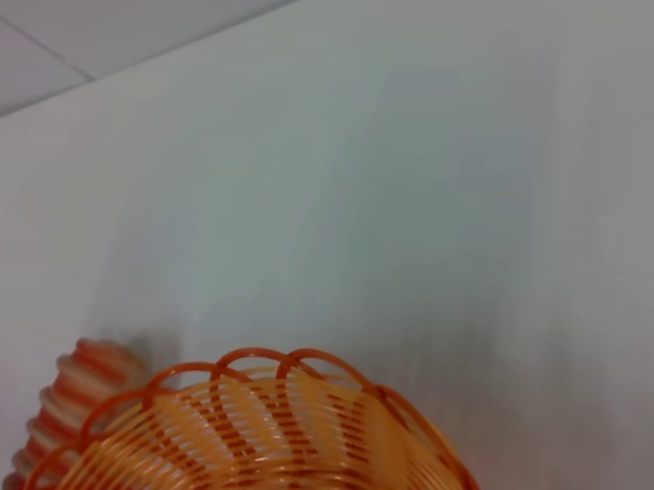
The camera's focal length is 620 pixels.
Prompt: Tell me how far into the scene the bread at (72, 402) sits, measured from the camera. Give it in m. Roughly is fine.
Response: 0.32 m

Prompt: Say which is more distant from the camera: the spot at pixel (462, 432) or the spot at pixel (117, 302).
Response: The spot at pixel (117, 302)

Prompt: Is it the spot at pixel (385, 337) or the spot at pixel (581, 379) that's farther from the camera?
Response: The spot at pixel (385, 337)

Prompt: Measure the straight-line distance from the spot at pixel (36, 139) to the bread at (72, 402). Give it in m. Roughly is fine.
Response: 0.32 m

